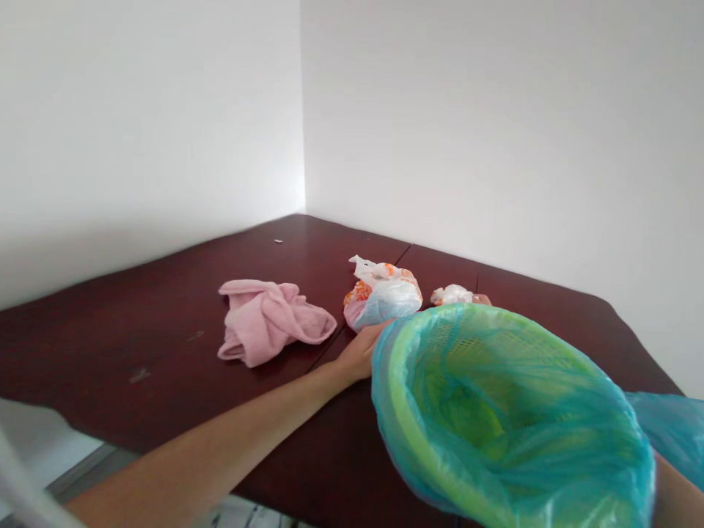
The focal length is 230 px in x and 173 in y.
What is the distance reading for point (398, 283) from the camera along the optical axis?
489 mm

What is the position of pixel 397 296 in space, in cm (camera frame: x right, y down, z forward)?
(9.3, 8.9, 46.9)

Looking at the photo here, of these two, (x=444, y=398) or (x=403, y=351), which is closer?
(x=403, y=351)

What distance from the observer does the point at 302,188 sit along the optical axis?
1.02m

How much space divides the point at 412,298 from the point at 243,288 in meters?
0.35

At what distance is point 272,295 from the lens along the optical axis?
0.48 meters

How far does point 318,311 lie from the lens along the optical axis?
50.6cm

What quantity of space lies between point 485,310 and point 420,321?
11.5 centimetres

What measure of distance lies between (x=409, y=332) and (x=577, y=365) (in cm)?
22.9

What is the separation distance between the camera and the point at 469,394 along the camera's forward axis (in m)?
0.37

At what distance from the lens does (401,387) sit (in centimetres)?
20.9

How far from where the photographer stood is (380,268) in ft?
1.97

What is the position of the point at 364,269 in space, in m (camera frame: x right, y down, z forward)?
(0.032, 0.017, 0.586)

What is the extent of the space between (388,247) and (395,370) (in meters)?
0.67

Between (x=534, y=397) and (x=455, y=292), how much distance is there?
26.4 centimetres

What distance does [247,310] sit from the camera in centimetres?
46.7

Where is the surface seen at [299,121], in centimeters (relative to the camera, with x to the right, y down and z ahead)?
(-17.1, -64.2, 82.5)

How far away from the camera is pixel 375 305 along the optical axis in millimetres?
466

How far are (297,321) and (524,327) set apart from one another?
37.3 cm
